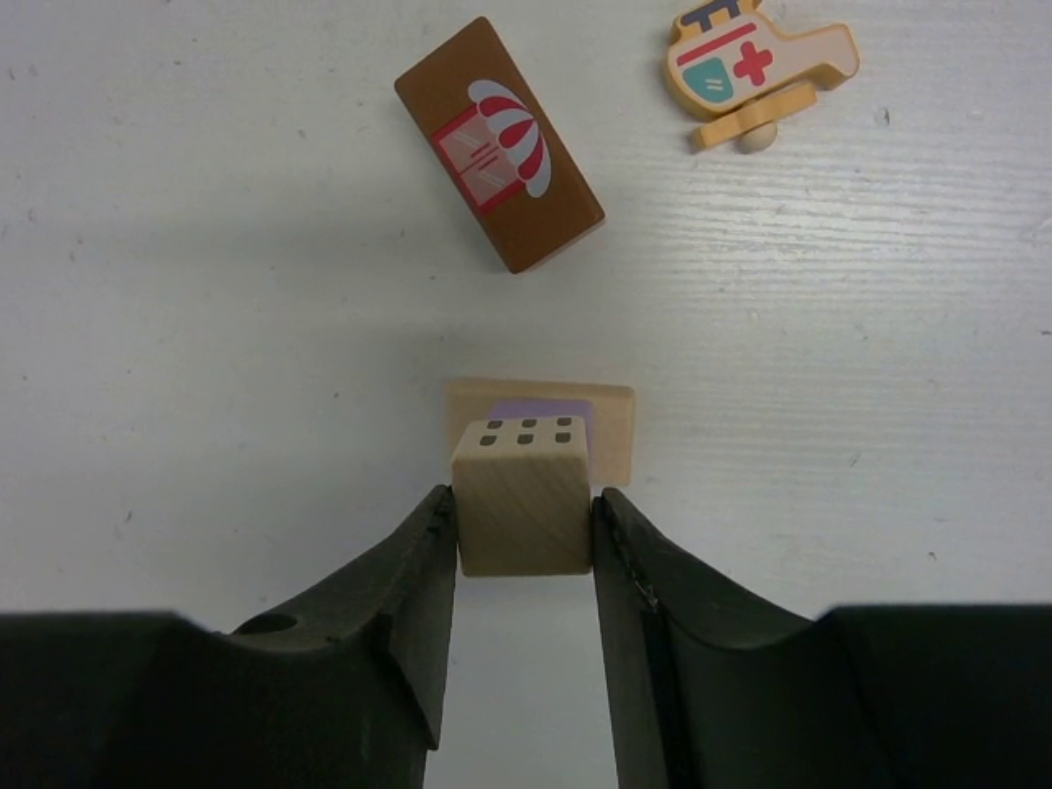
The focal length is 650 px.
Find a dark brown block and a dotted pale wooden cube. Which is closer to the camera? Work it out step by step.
Dark brown block: pixel (466, 94), depth ≈ 16.4 cm
Dotted pale wooden cube: pixel (520, 469), depth ≈ 13.7 cm
Compare the depths: 13.7 < 16.4
Closer to the camera: dotted pale wooden cube
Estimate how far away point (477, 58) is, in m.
0.162
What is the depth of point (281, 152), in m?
0.202
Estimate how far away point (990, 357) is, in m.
0.190
